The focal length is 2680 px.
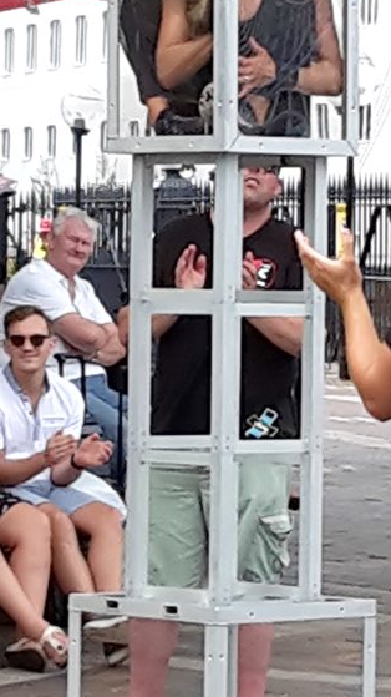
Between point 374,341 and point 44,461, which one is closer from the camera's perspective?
point 374,341

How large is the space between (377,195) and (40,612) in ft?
78.4

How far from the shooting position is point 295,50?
6.90m

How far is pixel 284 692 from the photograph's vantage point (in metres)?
9.24

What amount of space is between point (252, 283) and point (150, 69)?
26.4 inches

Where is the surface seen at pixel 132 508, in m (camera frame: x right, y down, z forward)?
(-0.17, 0.42, 7.06)

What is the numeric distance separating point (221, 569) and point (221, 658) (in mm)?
231

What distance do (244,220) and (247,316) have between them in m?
0.51

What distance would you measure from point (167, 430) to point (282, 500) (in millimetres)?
410

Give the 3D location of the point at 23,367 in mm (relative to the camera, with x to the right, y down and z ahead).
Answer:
(-650, 71, 10115)

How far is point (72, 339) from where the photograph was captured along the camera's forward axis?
11381mm

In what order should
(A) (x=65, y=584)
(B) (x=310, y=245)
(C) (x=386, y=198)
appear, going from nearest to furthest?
(B) (x=310, y=245) < (A) (x=65, y=584) < (C) (x=386, y=198)

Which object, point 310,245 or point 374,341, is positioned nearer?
point 374,341

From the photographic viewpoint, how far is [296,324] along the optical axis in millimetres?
7304

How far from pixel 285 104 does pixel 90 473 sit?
3805mm

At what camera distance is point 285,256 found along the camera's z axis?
24.3 ft

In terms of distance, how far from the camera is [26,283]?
1145 cm

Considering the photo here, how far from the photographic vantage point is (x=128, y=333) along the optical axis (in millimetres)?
7245

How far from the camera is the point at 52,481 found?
395 inches

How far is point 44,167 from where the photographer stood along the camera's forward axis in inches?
2111

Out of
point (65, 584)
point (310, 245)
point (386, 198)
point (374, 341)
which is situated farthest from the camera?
point (386, 198)

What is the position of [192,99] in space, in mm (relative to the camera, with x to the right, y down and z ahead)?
(-8, -637, 6876)

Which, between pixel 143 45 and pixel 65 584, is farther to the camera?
pixel 65 584
